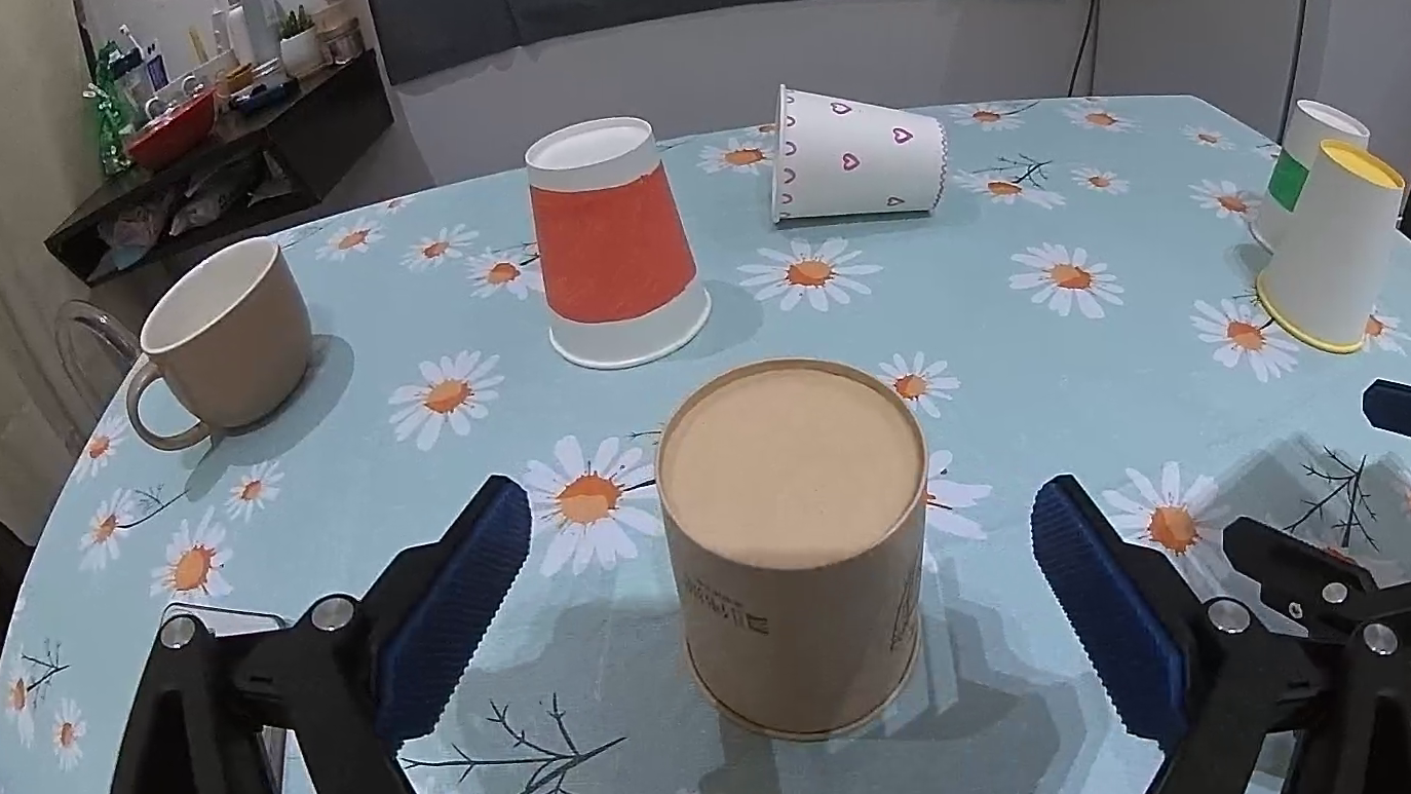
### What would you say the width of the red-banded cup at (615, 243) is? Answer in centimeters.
approximately 6.3 centimeters

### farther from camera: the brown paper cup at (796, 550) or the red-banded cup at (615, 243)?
the red-banded cup

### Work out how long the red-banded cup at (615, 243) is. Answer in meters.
approximately 0.106 meters

